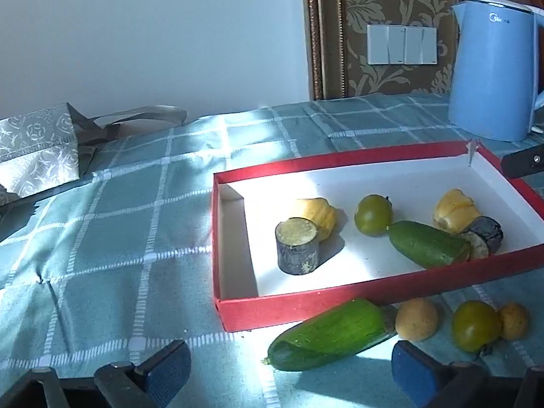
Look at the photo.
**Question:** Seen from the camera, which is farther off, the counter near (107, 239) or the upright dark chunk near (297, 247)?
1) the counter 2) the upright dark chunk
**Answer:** 1)

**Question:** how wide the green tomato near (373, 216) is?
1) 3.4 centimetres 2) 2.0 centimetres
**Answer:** 1)

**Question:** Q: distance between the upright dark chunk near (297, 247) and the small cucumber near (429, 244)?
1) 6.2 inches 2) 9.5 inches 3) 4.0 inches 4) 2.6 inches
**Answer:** 3)

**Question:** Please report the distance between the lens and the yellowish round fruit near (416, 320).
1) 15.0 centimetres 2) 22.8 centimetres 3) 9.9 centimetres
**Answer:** 2)

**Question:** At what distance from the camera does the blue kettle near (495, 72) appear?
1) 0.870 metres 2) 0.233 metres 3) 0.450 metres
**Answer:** 3)

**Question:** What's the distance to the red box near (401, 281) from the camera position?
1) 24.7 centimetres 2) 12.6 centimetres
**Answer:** 1)

